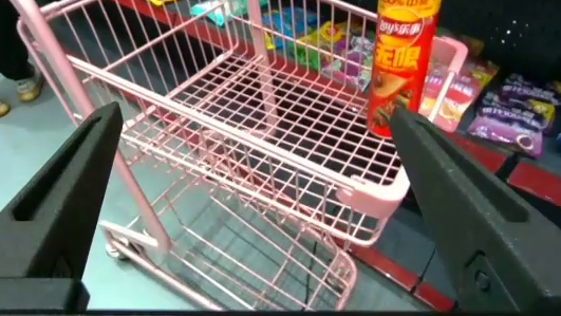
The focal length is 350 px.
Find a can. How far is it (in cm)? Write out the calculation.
Position in the image: (405, 47)
Endpoints: (375, 45), (429, 57)
Size in pixels = √((429 − 375)² + (57 − 45)²) = 55 px
Actual size ≈ 6.1 cm
Distance from the camera = focal length × actual size ÷ size in pixels = 350 × 6.1 ÷ 55 = 38.8 cm
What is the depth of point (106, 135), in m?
0.114
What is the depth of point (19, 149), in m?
1.336
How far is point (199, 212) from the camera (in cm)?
107.5
